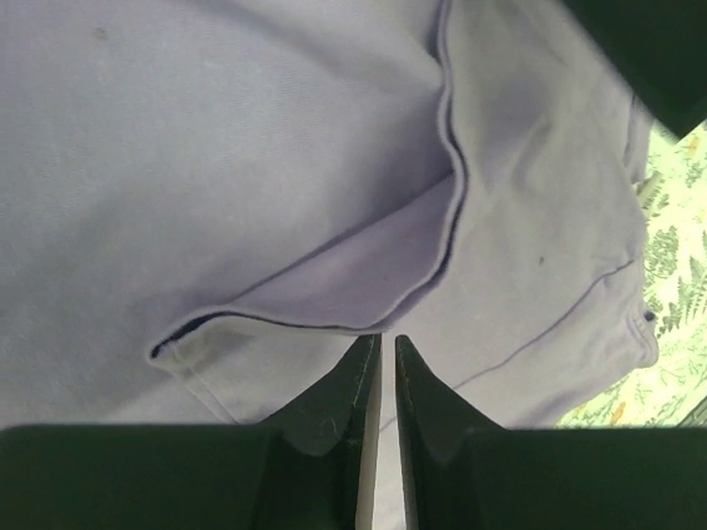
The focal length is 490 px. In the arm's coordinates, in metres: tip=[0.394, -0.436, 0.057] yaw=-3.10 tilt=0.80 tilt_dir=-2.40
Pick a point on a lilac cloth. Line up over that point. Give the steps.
Lilac cloth: pixel (337, 160)
Spot straight below the gripper: (339, 313)
Offset right in the image: about 0.005 m
Offset up in the image: about 0.050 m
Image right, in the arm's axes = (cos(yaw), sin(yaw)) = (cos(-3.10), sin(-3.10)) = (-0.999, -0.042)
Image up, in the arm's axes = (-sin(yaw), cos(yaw)) = (0.042, -0.999)
Move = offset right * image right + offset up * image up = 0.005 * (-0.999, -0.042) + 0.050 * (0.042, -0.999) = (-0.003, -0.050) m
New position = tip + move = (0.394, -0.436) + (-0.003, -0.050) = (0.391, -0.486) m
Distance to move = sqrt((-0.003)^2 + (-0.050)^2) = 0.050 m
Lined up already (within 0.02 m)? 0.050 >= 0.02, so no
